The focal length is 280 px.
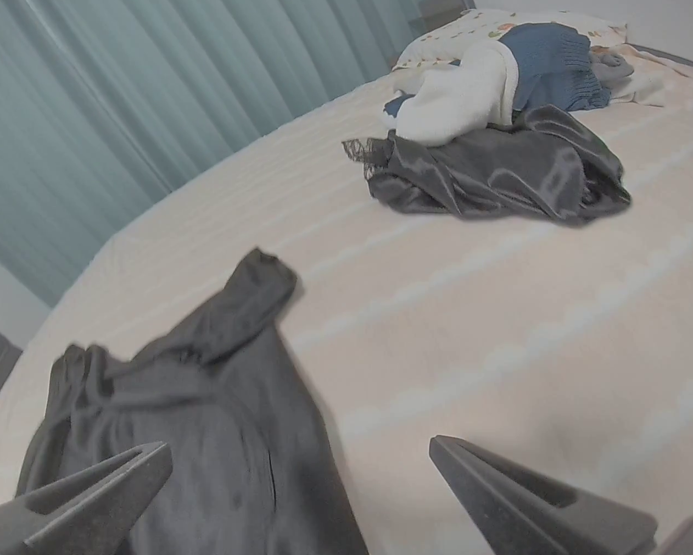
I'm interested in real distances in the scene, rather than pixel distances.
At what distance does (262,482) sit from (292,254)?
0.221 m

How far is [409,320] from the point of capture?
0.190 meters

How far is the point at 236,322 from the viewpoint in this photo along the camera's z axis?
0.716ft

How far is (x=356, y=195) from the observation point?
344mm

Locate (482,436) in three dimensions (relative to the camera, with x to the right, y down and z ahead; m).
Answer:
(0.069, 0.075, 0.123)

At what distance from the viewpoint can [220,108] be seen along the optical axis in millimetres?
1220

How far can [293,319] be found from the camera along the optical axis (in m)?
0.228

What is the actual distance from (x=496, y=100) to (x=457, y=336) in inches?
9.54

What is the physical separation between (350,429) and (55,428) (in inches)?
15.36

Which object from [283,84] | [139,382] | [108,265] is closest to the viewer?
[139,382]

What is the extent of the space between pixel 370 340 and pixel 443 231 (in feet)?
0.385

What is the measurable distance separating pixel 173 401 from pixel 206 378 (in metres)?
0.039

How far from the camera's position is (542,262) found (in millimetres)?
182

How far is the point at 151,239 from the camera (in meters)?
0.647

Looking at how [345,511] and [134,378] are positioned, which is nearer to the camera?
[345,511]

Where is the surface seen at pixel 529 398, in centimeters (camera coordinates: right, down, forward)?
(9.5, 5.8, 12.8)

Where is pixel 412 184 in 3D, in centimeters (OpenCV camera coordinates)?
(6.4, -8.8, 27.0)

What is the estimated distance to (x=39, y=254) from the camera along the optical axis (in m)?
1.313

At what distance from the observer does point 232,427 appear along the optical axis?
0.544ft

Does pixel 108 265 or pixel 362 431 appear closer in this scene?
pixel 362 431

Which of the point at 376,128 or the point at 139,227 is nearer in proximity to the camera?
the point at 376,128

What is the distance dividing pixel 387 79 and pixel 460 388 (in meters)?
1.063

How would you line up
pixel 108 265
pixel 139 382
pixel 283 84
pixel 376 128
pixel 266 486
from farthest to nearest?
pixel 283 84
pixel 108 265
pixel 376 128
pixel 139 382
pixel 266 486
